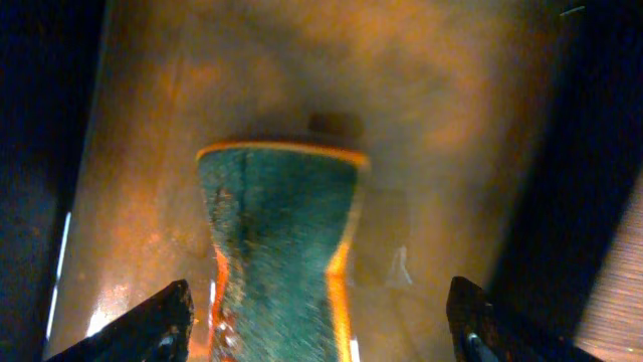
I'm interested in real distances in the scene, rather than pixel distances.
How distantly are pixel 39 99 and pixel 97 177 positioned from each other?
0.113 feet

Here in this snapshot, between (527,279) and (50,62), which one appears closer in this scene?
(50,62)

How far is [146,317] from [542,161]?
0.468 feet

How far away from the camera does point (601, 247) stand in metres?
0.133

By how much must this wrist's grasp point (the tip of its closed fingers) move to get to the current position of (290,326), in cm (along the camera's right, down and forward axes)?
(-0.9, 1.3, 1.1)

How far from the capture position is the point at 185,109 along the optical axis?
0.126 meters

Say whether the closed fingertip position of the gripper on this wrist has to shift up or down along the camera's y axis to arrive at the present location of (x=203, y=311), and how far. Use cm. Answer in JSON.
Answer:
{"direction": "down", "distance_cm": 2.0}

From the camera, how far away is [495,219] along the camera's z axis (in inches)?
5.15

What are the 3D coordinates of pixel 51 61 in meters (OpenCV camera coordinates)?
(-0.089, -0.040, 0.106)

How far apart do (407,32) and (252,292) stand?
4.22 inches

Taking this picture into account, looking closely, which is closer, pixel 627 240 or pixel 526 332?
pixel 526 332

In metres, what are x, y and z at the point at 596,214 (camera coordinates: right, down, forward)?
(0.111, 0.013, 0.131)

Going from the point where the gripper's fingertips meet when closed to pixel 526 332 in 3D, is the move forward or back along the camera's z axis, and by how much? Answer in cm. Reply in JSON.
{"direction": "back", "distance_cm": 3.2}

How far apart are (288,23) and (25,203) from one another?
112 mm

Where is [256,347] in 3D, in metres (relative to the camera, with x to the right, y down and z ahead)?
(-0.022, 0.055, 0.107)

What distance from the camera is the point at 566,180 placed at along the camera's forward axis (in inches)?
5.06

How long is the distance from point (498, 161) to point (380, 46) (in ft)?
0.211

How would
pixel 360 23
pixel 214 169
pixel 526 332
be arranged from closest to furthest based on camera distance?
pixel 526 332 < pixel 214 169 < pixel 360 23

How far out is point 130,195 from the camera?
130 millimetres

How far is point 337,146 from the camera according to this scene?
4.99 inches

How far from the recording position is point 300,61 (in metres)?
0.123

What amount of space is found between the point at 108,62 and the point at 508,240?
17.3 cm

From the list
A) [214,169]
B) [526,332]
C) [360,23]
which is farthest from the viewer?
[360,23]

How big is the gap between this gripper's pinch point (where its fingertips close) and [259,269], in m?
0.021

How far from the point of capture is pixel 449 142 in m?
0.127

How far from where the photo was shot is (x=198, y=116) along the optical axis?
12.6 cm
